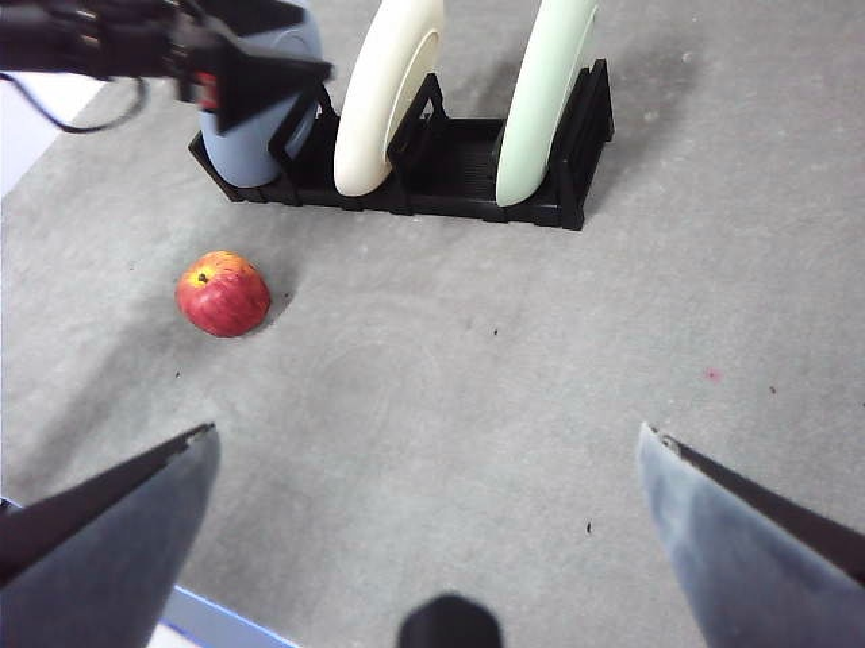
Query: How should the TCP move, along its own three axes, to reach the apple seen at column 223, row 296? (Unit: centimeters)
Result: left 18.6 cm / down 9.5 cm / forward 37.8 cm
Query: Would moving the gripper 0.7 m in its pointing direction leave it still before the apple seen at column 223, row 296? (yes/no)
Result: no
